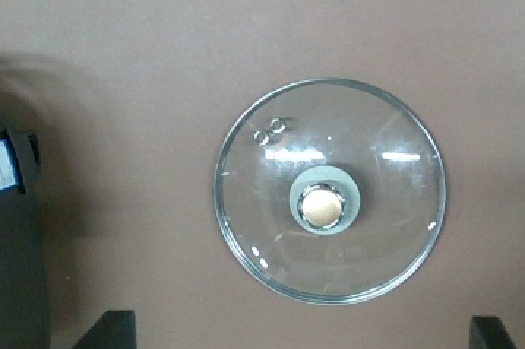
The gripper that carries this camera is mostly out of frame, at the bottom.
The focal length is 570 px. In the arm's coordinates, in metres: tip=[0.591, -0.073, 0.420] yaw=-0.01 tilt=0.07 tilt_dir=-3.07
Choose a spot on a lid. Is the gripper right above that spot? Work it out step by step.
Lid: pixel (329, 177)
Going straight down, the gripper lands at: (356, 154)
Gap right in the picture ≈ -0.026 m
Gap up in the picture ≈ -0.018 m
Picture right, in the arm's axes = (cos(yaw), sin(yaw)) = (cos(-0.01), sin(-0.01)) = (1.000, -0.010)
Picture up, in the arm's axes = (-sin(yaw), cos(yaw)) = (0.010, 1.000)
Move = gap right × picture right + gap up × picture up = -0.026 × (1.000, -0.010) + (-0.018) × (0.010, 1.000) = (-0.026, -0.018) m
Goal = tip + move = (0.591, -0.073) + (-0.026, -0.018) = (0.565, -0.091) m
Distance to move = √((-0.026)² + (-0.018)²) = 0.032 m
Lined up (within 0.02 m)? 0.032 ≥ 0.02, so no
